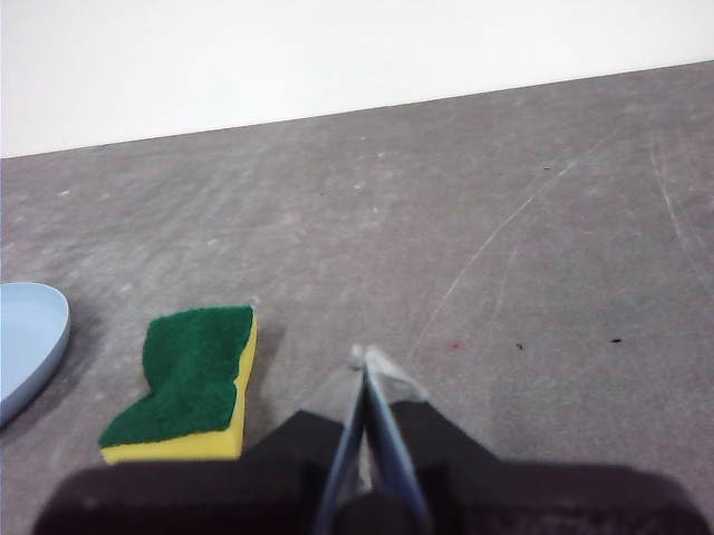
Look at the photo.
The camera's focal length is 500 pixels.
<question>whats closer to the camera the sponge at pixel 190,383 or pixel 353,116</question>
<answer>The sponge at pixel 190,383</answer>
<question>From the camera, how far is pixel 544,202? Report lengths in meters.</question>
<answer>0.434m</answer>
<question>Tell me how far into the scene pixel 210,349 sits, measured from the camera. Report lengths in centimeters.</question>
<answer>29.7cm</answer>
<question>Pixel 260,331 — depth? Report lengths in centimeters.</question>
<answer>35.3cm</answer>
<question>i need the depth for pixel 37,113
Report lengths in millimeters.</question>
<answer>832mm</answer>
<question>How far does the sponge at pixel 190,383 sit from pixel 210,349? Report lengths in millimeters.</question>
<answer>28mm</answer>
